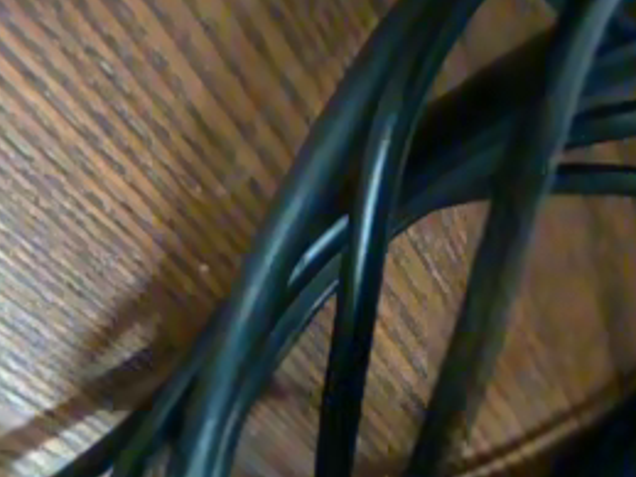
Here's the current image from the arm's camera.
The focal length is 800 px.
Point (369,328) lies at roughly 92 mm from the camera.
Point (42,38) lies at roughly 65 mm from the camera.
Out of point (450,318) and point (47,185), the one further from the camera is point (450,318).
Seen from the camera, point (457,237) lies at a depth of 105 mm.
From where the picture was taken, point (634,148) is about 113 mm away.
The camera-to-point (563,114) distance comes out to 91 mm.
